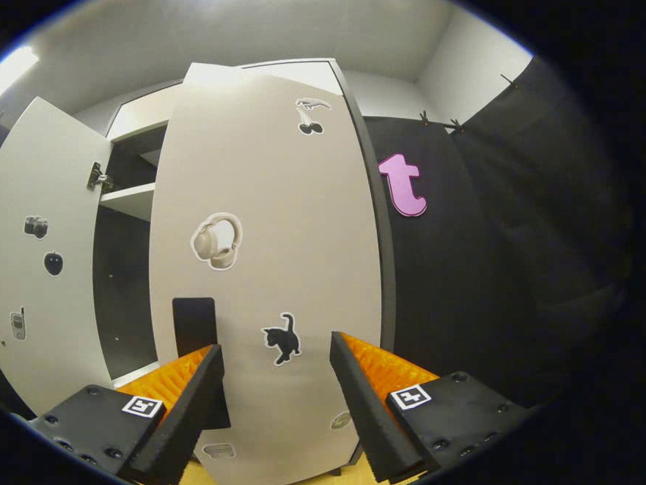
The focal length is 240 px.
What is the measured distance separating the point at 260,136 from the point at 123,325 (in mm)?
533

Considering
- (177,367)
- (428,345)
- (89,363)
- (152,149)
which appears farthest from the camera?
(428,345)

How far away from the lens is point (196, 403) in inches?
2.96

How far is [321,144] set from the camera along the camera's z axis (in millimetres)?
306

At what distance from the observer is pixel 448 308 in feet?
2.60

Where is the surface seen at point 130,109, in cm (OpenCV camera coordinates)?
(-40.9, -35.6, 31.4)

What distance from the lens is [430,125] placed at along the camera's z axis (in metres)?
0.94

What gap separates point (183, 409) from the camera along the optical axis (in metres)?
0.06

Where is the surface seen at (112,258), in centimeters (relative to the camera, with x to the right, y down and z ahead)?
(-43.9, 4.2, 34.8)

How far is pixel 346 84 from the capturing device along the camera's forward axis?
1.217 feet

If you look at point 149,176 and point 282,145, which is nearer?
point 282,145

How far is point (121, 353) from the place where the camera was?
324 millimetres

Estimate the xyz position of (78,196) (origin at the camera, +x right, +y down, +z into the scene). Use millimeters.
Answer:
(-423, -98, 237)

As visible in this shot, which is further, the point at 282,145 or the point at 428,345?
the point at 428,345

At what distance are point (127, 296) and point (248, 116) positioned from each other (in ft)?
1.66

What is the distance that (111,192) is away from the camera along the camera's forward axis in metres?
0.33

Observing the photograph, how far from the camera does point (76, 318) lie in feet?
0.71

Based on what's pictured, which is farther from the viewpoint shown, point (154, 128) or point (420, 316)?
point (420, 316)

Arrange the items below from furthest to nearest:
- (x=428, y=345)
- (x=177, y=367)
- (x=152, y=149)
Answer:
1. (x=428, y=345)
2. (x=152, y=149)
3. (x=177, y=367)

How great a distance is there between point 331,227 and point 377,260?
8.3cm

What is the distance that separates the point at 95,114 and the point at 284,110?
230.7cm

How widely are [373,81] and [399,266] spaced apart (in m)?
1.71

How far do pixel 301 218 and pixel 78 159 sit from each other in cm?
43.1
